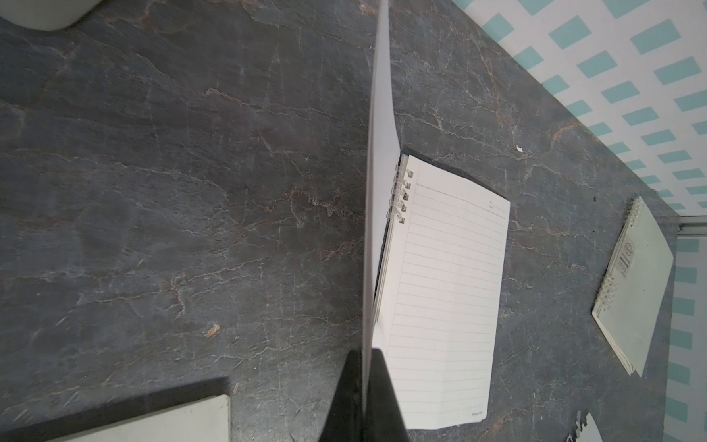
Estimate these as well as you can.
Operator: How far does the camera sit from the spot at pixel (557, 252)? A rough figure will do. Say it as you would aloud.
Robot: thirty-three centimetres
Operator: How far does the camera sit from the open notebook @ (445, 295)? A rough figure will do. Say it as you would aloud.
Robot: twenty-five centimetres
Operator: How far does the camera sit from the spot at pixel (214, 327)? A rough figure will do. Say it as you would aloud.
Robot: seventeen centimetres
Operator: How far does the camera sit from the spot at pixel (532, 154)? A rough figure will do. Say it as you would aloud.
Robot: thirty-one centimetres
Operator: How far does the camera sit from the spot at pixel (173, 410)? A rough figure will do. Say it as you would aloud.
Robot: sixteen centimetres
